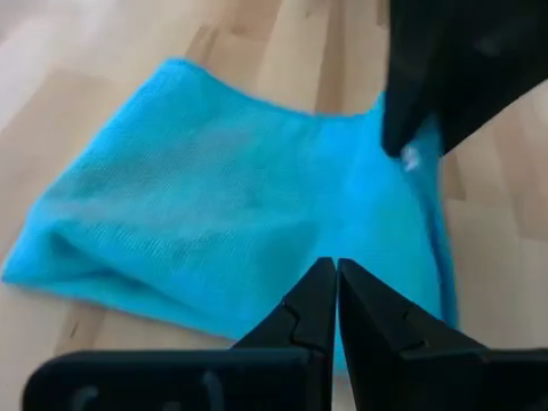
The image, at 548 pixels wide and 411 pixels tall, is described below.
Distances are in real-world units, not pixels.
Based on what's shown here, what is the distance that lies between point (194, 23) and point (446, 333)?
30.5 centimetres

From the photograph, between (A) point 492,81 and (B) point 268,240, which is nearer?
(A) point 492,81

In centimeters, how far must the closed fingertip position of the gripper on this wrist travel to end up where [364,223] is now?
8.7

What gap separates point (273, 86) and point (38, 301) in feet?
0.62

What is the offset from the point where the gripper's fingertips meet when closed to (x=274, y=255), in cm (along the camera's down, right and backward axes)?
(0.4, -1.8, -7.3)

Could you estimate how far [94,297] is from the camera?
168 millimetres

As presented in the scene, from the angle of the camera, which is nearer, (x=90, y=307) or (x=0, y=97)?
(x=90, y=307)

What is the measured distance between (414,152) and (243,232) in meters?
0.09

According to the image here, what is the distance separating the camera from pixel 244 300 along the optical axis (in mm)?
168

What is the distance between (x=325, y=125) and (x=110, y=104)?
137mm

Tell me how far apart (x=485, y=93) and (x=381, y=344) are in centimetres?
12.3

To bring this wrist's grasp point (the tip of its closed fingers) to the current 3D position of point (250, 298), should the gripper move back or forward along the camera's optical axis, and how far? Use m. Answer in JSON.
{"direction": "forward", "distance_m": 0.060}

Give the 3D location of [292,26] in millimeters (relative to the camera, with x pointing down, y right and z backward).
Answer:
(-149, 16, -308)

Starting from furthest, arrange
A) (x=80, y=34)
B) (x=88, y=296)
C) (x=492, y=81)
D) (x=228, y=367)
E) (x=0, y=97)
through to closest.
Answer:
(x=80, y=34) → (x=0, y=97) → (x=88, y=296) → (x=492, y=81) → (x=228, y=367)

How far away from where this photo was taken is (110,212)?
17.8 centimetres

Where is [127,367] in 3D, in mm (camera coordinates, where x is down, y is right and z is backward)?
(15, -14, -36)

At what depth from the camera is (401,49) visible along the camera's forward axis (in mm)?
140

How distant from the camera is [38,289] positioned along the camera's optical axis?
17.1 cm

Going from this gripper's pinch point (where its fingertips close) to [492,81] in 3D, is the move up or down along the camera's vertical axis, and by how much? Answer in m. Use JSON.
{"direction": "up", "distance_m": 0.068}

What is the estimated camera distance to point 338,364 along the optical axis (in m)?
0.16

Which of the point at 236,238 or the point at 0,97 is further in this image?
the point at 0,97

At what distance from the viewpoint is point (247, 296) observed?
0.554 feet

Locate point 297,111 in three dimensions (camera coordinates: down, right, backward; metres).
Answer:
(-0.061, 0.016, -0.241)

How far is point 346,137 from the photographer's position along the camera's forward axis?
0.754ft

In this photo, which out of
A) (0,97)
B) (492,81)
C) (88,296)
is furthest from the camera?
(0,97)

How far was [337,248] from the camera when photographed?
187mm

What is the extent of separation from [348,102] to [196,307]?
174mm
